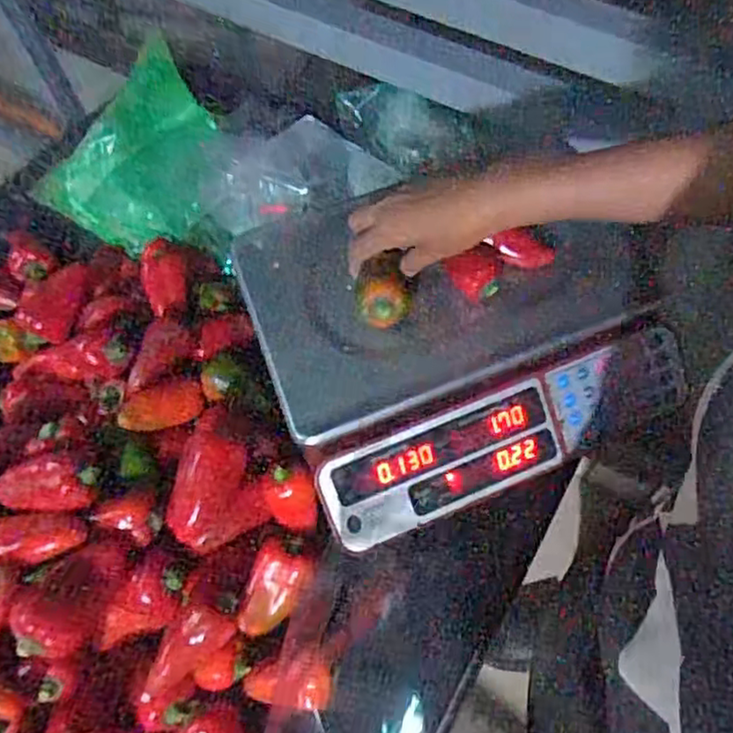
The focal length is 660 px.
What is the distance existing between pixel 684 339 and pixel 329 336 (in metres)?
0.309

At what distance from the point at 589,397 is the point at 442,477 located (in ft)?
0.494

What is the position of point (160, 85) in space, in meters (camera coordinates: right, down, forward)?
(-0.231, -0.323, 0.775)

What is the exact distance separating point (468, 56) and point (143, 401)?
1.608 ft

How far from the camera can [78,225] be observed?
2.495 ft

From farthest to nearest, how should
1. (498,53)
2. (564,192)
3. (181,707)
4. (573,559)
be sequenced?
1. (498,53)
2. (573,559)
3. (181,707)
4. (564,192)

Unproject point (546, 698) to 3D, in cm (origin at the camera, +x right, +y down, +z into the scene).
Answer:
(14.7, 26.6, 53.7)

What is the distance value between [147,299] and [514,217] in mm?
371

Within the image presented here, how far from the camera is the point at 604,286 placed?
571mm

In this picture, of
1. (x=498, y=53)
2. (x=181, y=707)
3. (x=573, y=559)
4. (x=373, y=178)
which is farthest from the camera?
(x=373, y=178)

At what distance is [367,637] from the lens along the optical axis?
0.563m

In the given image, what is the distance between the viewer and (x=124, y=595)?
0.540 m

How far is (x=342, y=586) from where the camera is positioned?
0.573m

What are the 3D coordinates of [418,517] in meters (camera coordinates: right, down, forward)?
(0.047, 0.127, 0.569)

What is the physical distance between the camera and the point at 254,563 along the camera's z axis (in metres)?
0.560

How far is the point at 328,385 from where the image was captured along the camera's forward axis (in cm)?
55.8

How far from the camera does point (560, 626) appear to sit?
0.567 meters

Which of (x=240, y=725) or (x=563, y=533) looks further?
(x=563, y=533)

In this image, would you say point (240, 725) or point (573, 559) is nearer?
point (240, 725)

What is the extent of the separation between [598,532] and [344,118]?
1.827 ft

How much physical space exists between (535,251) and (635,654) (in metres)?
0.351

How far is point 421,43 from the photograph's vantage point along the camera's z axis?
712 mm

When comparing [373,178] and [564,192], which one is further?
[373,178]
